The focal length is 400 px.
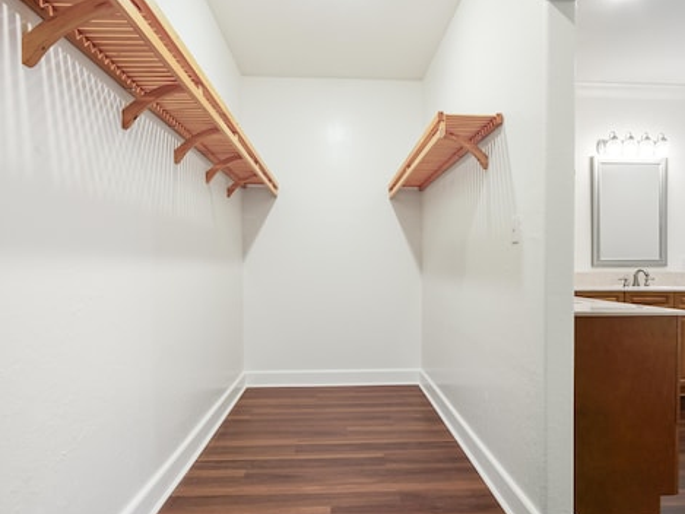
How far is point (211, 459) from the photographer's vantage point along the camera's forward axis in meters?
2.40

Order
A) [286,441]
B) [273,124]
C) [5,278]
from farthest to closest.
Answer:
[273,124] > [286,441] > [5,278]

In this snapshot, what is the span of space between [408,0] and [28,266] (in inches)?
106

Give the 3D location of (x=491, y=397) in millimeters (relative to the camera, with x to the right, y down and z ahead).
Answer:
(788, 742, 2084)

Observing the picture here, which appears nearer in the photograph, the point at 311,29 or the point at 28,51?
the point at 28,51

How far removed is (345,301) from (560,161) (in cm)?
264

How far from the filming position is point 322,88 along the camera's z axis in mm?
3882

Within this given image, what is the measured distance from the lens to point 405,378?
3874 millimetres

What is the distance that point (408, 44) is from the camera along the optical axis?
3249mm

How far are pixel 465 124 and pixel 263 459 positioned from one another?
2.19 meters

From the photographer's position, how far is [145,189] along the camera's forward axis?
1763mm

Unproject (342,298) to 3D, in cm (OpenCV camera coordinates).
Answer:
(1, 40, 389)

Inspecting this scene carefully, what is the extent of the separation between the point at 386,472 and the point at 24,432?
173 cm

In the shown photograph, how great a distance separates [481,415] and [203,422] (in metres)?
1.70

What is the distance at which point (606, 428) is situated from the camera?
166 centimetres

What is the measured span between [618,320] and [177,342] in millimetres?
2105

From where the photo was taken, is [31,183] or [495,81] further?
[495,81]

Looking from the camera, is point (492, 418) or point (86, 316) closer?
point (86, 316)

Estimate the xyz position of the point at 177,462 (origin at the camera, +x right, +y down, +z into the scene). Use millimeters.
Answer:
(-853, 1067, 2135)

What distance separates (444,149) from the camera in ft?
8.09

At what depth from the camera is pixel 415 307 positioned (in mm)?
3908

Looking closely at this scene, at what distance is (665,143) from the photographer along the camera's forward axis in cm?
382

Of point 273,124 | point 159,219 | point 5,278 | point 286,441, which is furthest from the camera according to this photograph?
point 273,124
